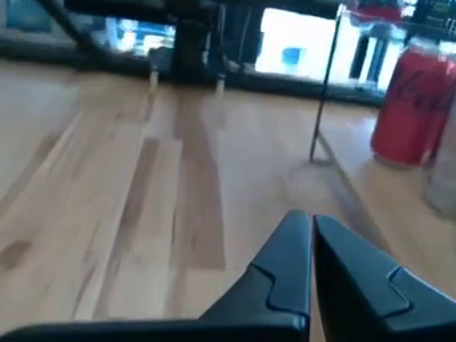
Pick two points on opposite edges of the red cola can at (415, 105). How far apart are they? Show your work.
Physical size ≈ 12.5 cm
Opposite edges: (396, 164), (436, 45)
Size in the image = sqrt((436 - 396)^2 + (164 - 45)^2) = 126 px
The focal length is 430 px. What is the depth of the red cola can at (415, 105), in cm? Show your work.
Depth = focal length * physical size / size in the image = 430 * 12.5 / 126 = 42.7 cm
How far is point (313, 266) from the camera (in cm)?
8.2
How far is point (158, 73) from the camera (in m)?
0.695
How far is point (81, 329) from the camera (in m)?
0.034
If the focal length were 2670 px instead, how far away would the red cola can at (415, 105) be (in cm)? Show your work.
Depth = focal length * physical size / size in the image = 2670 * 12.5 / 126 = 264.9 cm
